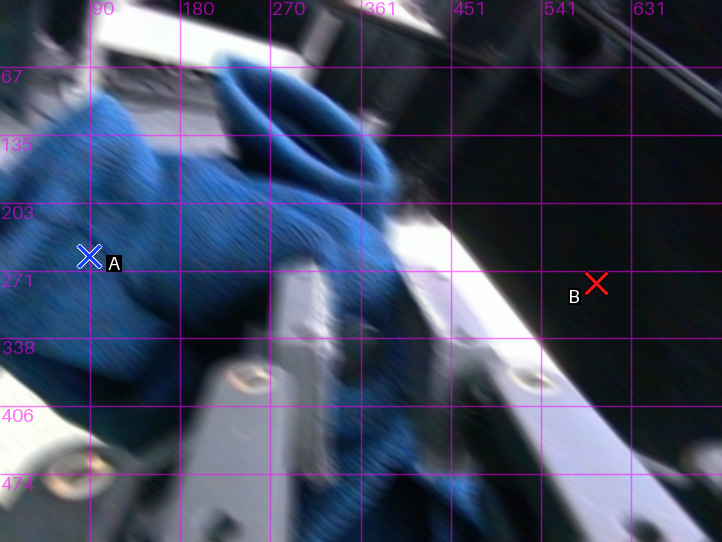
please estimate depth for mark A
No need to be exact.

Around 12 cm.

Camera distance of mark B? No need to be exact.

152 cm from the camera.

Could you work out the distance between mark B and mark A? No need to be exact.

Close to 160 cm.

